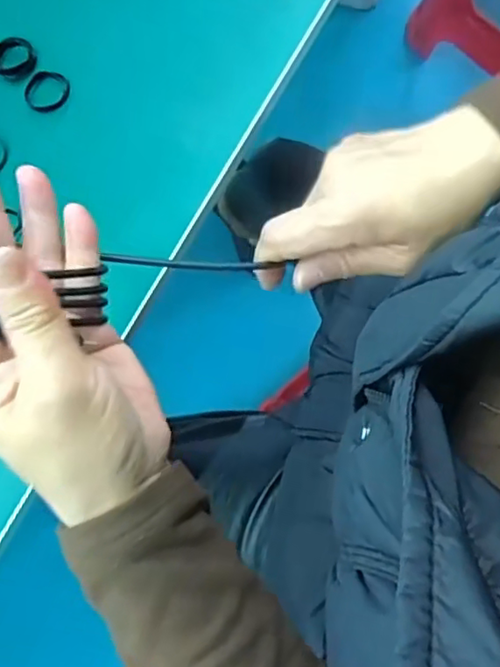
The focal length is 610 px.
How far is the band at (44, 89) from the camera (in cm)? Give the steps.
Edges: (23, 92), (70, 92)
Real size ≈ 3.0 cm
Apparent size = 70 - 23 = 47 px
Distance = focal length * real size / apparent size = 610 * 3.0 / 47 = 38.9 cm
